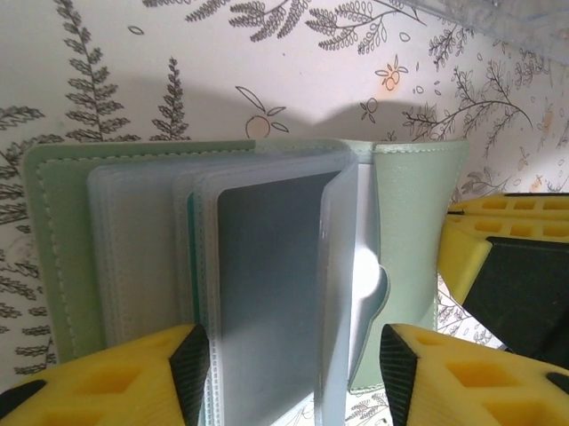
> Depth-wise, which is further back, the surface at column 145, row 169 or the dark card at column 268, row 284?
The dark card at column 268, row 284.
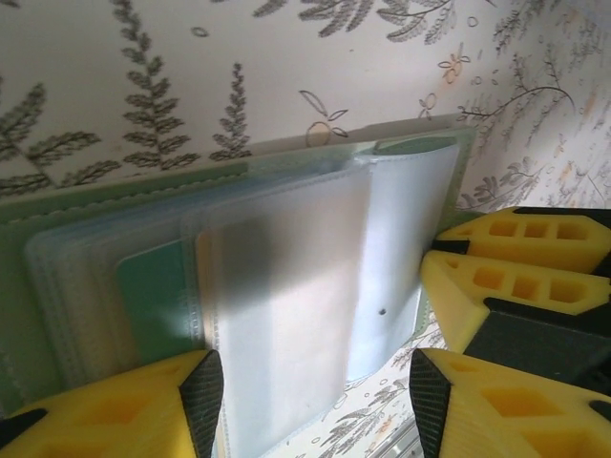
> Depth-wise, which is further back, the flat grey-green bifold card holder at column 95, row 196 or the surface at column 325, row 90?
The surface at column 325, row 90.
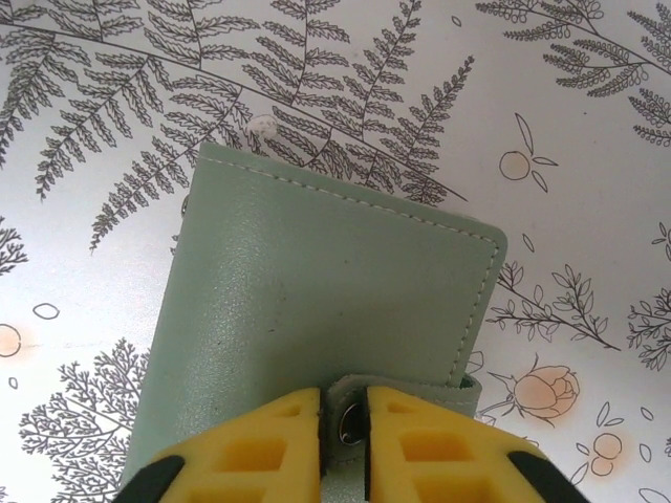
> Depth-wise, which is further back, the surface at column 228, row 238 or the surface at column 469, row 451?
The surface at column 228, row 238.
